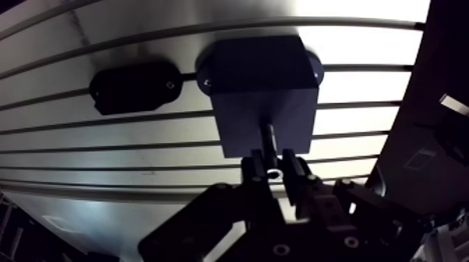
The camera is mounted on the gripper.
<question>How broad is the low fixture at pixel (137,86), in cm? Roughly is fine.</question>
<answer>5</answer>
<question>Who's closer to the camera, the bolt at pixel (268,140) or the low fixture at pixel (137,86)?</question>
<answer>bolt</answer>
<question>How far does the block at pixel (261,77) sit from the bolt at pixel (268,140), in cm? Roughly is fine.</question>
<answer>4</answer>
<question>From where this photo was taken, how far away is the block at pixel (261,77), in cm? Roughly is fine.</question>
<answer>19</answer>
